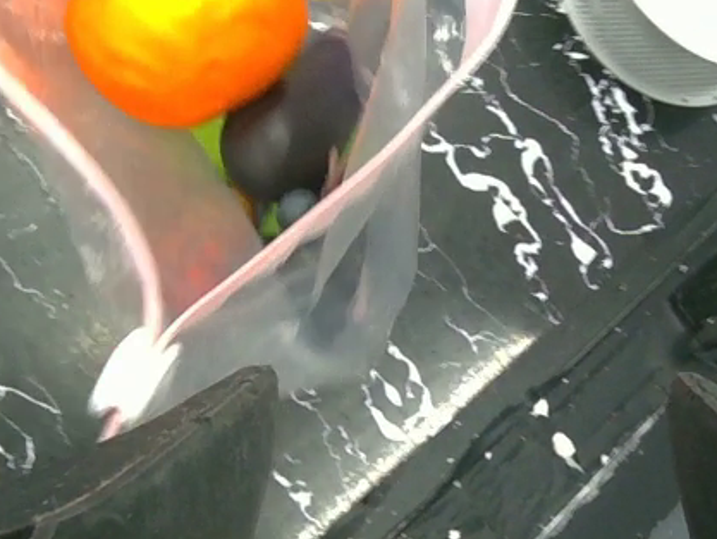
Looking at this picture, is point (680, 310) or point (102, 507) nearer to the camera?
point (102, 507)

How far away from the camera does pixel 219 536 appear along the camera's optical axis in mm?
121

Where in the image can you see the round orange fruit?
[186, 16]

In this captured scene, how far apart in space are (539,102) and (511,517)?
279 mm

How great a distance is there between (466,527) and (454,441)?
0.053 meters

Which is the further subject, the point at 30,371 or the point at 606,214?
the point at 606,214

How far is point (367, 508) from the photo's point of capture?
1.431 feet

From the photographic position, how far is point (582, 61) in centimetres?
52.3

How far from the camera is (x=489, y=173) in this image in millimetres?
492

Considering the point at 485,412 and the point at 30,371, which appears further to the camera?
the point at 485,412

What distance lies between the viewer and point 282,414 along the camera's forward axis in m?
0.438

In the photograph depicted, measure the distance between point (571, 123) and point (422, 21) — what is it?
0.374 m

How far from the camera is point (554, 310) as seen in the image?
0.482 meters

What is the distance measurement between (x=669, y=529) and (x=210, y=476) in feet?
1.443

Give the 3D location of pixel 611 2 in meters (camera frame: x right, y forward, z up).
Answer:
(0.174, 0.496, 0.184)

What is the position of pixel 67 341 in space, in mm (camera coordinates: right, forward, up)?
(-153, 426, -39)

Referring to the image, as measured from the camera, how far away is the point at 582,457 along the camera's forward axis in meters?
0.467

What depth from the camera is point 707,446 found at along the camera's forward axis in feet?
0.379
